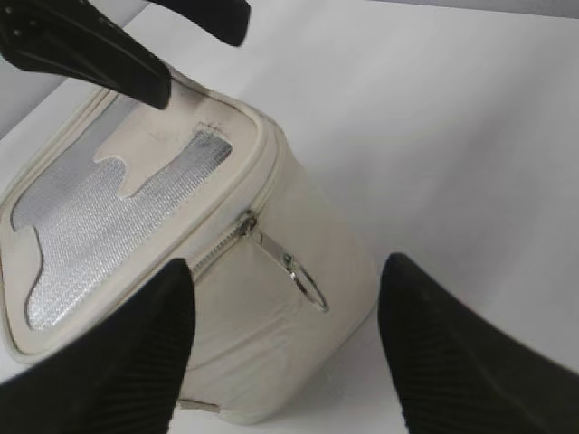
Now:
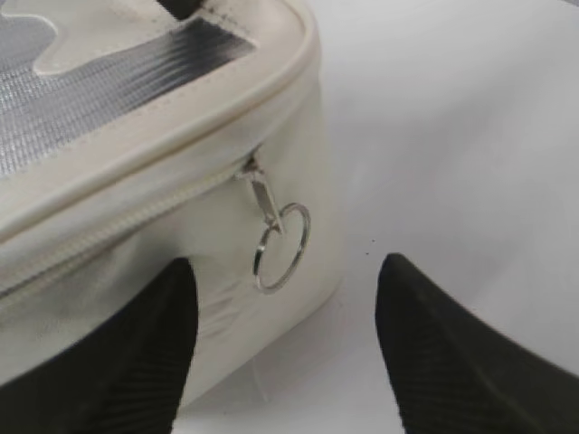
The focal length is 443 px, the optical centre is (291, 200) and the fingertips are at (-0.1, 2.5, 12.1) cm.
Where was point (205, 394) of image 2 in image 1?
[292, 400]
